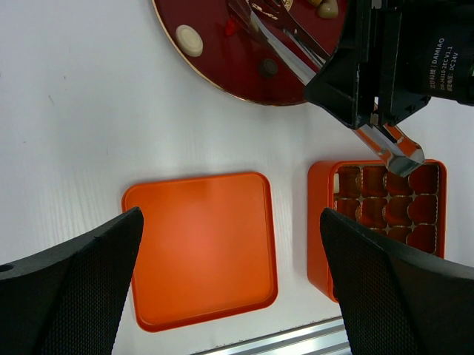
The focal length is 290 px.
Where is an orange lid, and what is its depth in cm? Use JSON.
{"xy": [206, 265], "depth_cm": 37.6}
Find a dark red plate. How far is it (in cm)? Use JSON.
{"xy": [229, 61], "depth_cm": 36.3}
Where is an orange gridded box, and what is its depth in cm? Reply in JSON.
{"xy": [404, 208], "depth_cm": 39.8}
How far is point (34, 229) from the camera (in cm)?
32.2
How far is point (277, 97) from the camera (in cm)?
37.9
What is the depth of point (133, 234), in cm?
13.6
